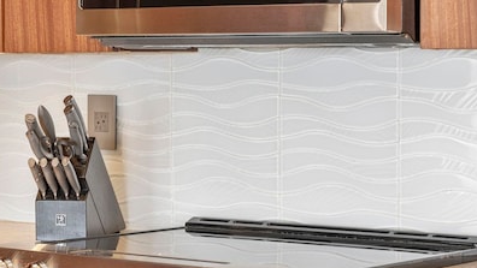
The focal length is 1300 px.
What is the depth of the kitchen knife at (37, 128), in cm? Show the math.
Edges: (28, 113), (46, 148)
Actual size across the view ≈ 8.3 cm
Apparent size = √((46 − 28)² + (148 − 113)²) = 39 px
Depth = focal length × actual size / apparent size = 1300 × 8.3 / 39 = 276.7 cm
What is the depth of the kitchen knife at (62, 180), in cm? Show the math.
Edges: (54, 157), (67, 197)
Actual size across the view ≈ 9.0 cm
Apparent size = √((67 − 54)² + (197 − 157)²) = 42 px
Depth = focal length × actual size / apparent size = 1300 × 9.0 / 42 = 278.6 cm
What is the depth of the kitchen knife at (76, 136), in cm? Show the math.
Edges: (70, 105), (82, 160)
Actual size across the view ≈ 12.1 cm
Apparent size = √((82 − 70)² + (160 − 105)²) = 56 px
Depth = focal length × actual size / apparent size = 1300 × 12.1 / 56 = 280.9 cm
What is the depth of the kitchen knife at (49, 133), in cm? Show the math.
Edges: (37, 109), (55, 155)
Actual size across the view ≈ 10.5 cm
Apparent size = √((55 − 37)² + (155 − 109)²) = 49 px
Depth = focal length × actual size / apparent size = 1300 × 10.5 / 49 = 278.6 cm
